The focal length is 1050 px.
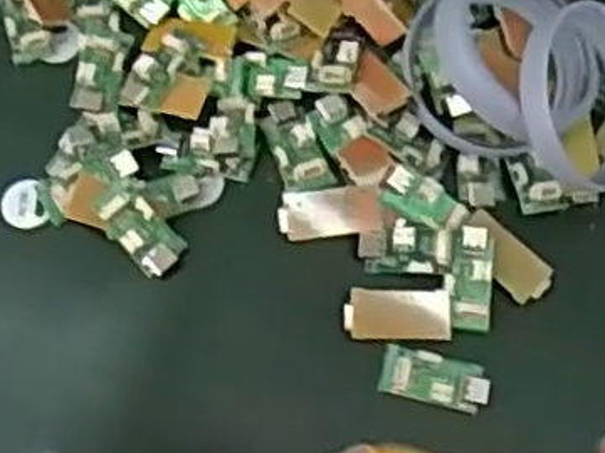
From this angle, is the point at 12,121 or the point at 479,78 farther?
the point at 12,121

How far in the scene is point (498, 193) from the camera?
0.346 meters

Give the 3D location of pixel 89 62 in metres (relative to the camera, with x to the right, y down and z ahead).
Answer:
(-0.072, -0.056, 0.353)

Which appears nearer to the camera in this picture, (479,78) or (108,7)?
(479,78)

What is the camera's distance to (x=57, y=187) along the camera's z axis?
0.335 metres

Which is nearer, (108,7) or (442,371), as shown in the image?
(442,371)

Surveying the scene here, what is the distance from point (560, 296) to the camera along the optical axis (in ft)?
1.099

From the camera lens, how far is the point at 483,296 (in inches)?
13.01

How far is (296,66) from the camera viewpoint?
13.90 inches

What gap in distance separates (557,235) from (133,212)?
0.137 meters

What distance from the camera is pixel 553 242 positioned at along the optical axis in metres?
0.342

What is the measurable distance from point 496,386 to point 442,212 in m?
0.057

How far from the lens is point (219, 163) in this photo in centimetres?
33.7

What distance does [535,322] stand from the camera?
33.1 centimetres

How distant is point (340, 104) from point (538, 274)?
0.083 meters

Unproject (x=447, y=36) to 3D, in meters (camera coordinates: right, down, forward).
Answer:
(0.045, -0.059, 0.323)

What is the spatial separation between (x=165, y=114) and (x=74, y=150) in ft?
0.106

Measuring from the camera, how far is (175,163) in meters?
0.345

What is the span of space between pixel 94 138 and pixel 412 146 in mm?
104

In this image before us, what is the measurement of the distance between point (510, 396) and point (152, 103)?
0.149 meters

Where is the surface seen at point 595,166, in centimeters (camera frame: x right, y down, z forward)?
(9.6, -2.0, 34.7)
